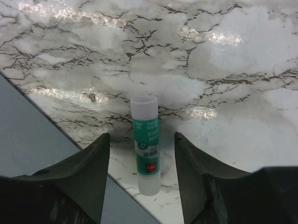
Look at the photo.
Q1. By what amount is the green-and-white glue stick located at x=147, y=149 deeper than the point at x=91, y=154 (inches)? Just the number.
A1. 1.4

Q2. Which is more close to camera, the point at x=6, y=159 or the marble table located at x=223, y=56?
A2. marble table located at x=223, y=56

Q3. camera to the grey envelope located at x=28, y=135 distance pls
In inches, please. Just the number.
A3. 5.9

